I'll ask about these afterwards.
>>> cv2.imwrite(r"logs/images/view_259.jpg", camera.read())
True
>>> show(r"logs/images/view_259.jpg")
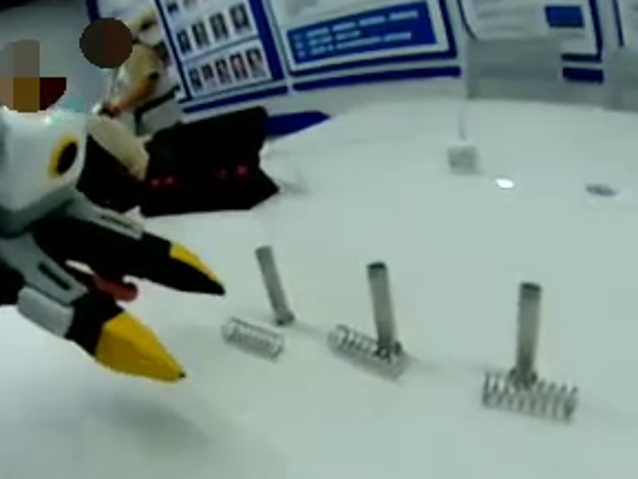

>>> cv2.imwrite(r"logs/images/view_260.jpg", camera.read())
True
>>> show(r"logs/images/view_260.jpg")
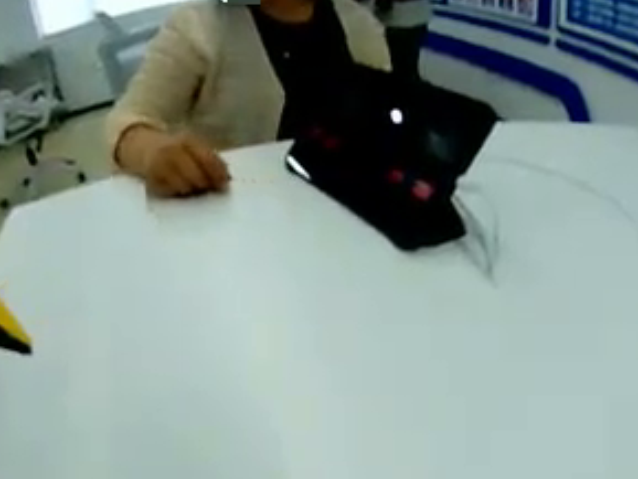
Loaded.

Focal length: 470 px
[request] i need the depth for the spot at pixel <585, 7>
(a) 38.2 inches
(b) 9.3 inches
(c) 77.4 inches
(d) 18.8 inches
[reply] c
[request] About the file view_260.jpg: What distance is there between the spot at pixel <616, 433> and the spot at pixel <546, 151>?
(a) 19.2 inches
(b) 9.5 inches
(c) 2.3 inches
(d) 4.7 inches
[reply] a
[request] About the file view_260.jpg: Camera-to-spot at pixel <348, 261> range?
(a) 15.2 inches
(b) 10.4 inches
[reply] a
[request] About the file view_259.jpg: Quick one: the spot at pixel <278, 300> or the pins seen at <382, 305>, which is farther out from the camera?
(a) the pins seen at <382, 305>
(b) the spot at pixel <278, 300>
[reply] b
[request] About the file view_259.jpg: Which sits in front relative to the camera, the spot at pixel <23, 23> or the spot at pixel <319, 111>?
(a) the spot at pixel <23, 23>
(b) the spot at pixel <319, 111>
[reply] b
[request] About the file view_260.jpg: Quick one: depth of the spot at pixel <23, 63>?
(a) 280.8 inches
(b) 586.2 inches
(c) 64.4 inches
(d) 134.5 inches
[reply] d
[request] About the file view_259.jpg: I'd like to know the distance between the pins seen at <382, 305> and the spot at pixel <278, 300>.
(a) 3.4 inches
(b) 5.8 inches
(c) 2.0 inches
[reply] a
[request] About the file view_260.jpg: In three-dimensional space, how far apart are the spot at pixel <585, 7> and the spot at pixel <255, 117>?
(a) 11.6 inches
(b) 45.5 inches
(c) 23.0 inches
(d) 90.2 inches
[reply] d
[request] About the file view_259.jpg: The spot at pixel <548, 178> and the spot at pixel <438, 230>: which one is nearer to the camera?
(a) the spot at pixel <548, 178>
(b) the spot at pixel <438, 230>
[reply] b
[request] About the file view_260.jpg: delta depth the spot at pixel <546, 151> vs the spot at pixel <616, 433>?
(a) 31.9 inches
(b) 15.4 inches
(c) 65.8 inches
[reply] b
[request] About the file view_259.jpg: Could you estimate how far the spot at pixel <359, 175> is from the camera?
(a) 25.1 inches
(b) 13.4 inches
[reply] a
